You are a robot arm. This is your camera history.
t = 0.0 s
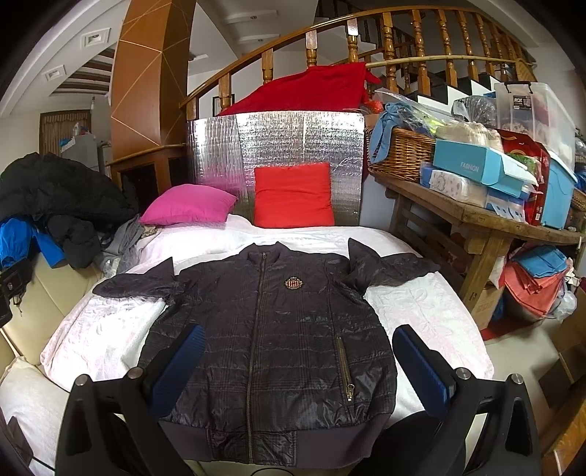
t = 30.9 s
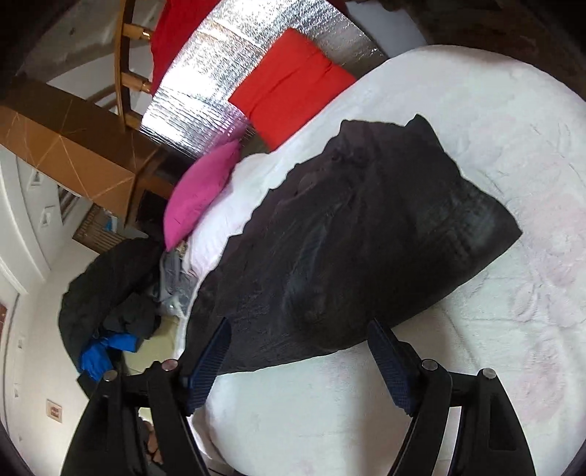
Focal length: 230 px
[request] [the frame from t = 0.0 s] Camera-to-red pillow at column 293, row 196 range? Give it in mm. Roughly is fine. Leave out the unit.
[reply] 1125
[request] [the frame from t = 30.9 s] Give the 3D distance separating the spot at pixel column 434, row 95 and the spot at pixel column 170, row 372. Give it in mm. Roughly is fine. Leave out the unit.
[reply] 420
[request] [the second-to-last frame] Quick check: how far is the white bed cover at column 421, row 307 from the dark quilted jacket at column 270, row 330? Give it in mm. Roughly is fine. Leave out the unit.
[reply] 385
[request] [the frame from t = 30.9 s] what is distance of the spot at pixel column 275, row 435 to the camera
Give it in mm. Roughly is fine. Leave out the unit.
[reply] 209
